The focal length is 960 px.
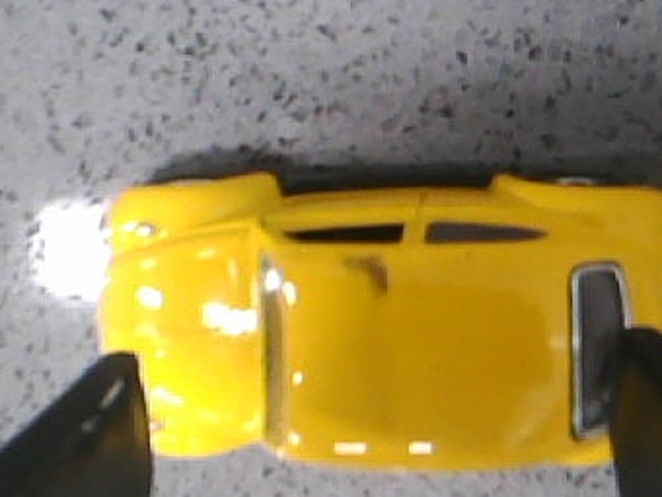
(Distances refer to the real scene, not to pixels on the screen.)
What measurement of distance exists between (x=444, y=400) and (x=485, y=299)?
1.6 centimetres

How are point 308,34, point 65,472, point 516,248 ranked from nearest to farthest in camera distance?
1. point 65,472
2. point 516,248
3. point 308,34

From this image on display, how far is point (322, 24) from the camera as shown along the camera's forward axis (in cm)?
17.4

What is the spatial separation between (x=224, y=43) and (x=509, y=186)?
0.196ft

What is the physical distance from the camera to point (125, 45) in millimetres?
181

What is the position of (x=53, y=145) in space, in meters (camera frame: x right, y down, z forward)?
(-0.054, -0.020, 0.187)

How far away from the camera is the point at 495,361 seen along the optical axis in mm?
143

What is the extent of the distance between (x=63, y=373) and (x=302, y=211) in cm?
6.9

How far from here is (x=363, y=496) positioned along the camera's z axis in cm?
19.0

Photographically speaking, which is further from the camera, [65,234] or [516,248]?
[65,234]

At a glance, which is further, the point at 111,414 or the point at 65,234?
the point at 65,234

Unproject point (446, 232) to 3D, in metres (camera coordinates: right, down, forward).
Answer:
(0.018, -0.002, 0.147)

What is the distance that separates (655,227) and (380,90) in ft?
0.179

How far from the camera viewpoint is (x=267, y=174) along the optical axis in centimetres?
17.0

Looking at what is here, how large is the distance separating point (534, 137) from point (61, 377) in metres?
0.103

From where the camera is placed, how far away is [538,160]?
172 mm

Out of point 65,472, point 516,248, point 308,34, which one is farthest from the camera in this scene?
point 308,34

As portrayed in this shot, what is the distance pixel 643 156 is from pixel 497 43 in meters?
0.033

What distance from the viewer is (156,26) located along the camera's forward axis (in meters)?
0.179

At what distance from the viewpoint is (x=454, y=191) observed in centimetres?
16.2

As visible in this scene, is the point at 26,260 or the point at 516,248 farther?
the point at 26,260

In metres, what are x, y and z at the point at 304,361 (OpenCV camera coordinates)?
(-0.004, 0.017, 0.150)

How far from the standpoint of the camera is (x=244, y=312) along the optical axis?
155 millimetres
